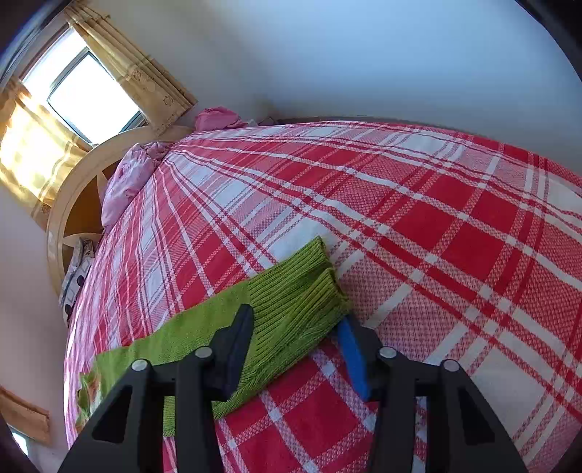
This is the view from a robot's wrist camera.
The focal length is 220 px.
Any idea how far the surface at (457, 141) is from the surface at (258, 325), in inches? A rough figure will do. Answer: Roughly 10 in in a straight line.
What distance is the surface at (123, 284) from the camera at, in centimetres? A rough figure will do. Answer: Estimated at 35 cm.
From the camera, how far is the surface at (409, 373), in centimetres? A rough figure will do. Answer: 6 cm.
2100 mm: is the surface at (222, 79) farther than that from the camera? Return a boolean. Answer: false
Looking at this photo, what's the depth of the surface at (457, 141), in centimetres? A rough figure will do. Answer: Roughly 16 cm.
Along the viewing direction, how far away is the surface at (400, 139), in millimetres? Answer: About 202 mm.
